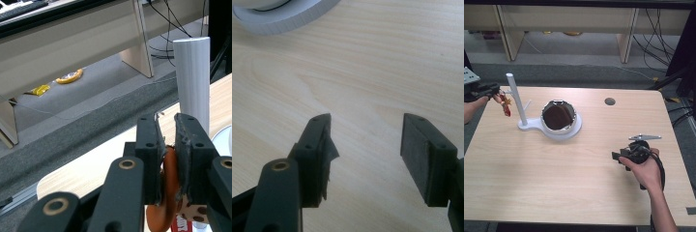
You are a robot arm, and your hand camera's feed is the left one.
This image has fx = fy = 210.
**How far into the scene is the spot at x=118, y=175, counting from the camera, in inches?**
2.6 inches or so.

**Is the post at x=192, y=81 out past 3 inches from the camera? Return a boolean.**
True

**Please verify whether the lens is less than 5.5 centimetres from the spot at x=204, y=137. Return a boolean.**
False

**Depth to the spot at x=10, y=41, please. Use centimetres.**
About 137.1 centimetres from the camera.

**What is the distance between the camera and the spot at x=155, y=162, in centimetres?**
Maybe 7.9 centimetres.

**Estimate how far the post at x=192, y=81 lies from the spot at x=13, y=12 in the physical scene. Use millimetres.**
Around 1565 millimetres, point to point.

